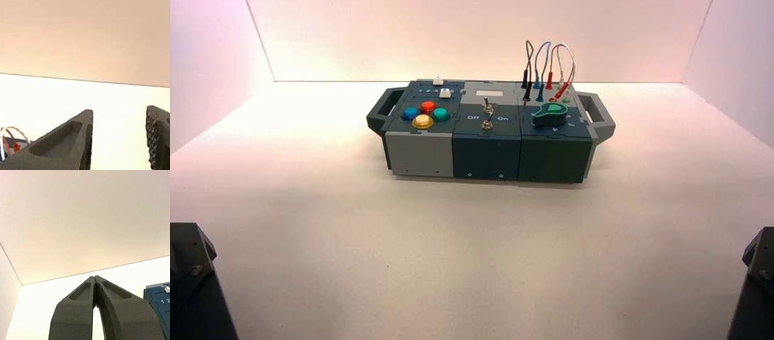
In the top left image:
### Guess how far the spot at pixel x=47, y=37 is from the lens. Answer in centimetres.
57.5

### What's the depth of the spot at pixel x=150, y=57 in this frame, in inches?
22.4

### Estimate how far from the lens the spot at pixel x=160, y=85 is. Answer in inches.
23.8

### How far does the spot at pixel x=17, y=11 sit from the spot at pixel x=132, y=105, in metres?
0.265

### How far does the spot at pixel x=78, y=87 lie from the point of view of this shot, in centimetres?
61.1

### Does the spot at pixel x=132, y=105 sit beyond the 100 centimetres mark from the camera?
nope

